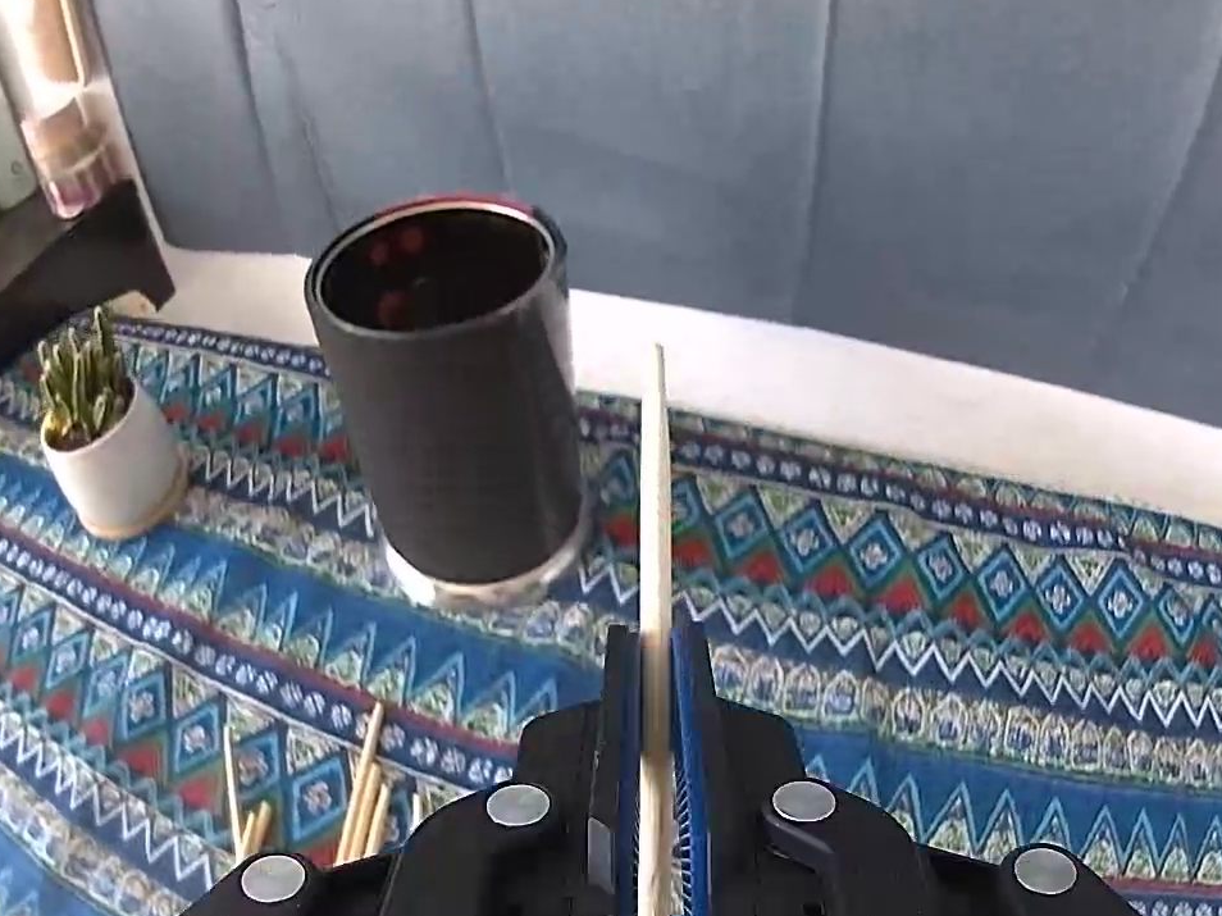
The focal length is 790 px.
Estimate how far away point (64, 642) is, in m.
0.35
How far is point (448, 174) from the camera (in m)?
0.50
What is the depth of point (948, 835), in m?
0.29
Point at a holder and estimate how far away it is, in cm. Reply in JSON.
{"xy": [447, 410], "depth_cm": 29.1}
